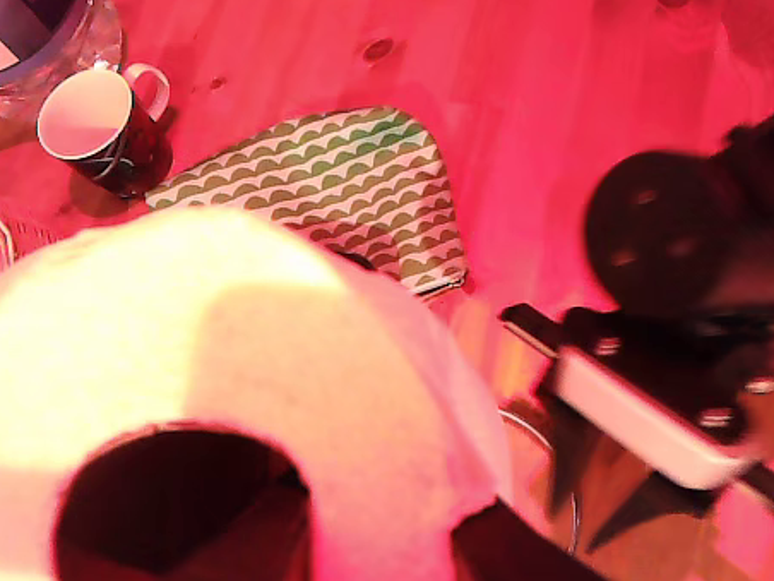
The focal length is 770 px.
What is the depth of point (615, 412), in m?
0.292
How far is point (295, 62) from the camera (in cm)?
67.4
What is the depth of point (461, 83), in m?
0.619
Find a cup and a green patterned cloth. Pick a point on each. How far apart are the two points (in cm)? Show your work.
Cup: pixel (95, 124), depth ≈ 61.8 cm
Green patterned cloth: pixel (350, 179), depth ≈ 58.2 cm
Difference across the image ≈ 20.9 cm
Depth difference = 61.8 - 58.2 = 3.6 cm
Total distance = √(difference across the image² + depth difference²) = √(20.9² + 3.6²) = 21.2 cm
